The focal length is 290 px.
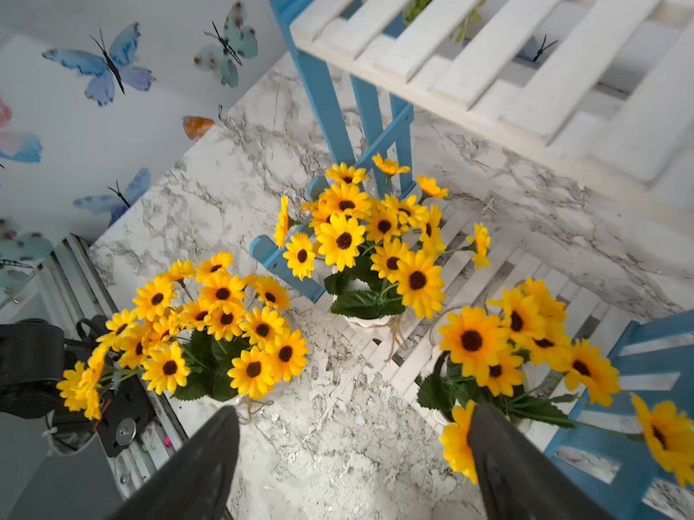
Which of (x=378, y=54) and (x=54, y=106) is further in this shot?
(x=54, y=106)

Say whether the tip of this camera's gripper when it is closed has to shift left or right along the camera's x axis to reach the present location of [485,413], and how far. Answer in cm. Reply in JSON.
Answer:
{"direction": "right", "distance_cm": 4.2}

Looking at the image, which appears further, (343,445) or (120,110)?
(120,110)

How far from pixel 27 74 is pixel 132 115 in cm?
13.2

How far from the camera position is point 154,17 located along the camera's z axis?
48.8cm

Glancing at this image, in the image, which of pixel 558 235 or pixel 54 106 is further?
pixel 54 106

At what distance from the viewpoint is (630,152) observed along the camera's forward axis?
9.1cm

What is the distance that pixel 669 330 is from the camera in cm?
24.1

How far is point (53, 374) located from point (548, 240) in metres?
0.583

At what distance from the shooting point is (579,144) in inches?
3.84

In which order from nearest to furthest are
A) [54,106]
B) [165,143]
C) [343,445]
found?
[343,445] → [54,106] → [165,143]

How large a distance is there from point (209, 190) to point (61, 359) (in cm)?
30.0

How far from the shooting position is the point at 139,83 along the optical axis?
0.521m

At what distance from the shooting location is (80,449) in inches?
15.19

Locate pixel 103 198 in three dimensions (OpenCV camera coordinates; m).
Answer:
(-0.479, -0.113, 0.573)

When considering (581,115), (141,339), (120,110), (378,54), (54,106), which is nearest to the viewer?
(581,115)

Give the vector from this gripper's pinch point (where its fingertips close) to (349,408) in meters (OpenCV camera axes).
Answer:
(0.002, 0.112, 0.246)

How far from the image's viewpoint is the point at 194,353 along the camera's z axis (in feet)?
0.985

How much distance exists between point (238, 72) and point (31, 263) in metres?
0.528

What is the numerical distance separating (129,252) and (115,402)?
0.235 meters

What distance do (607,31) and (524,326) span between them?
134mm

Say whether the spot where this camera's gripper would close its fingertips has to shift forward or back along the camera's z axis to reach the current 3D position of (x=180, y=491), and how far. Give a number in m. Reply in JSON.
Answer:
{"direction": "back", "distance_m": 0.027}

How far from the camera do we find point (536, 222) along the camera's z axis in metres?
0.366

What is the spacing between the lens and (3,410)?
11.52 inches

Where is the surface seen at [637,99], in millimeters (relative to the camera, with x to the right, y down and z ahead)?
(97, -50, 96)

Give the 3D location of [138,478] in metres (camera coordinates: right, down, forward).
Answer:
(-0.258, 0.252, 0.361)

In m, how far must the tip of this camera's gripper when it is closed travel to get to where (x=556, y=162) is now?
0.110
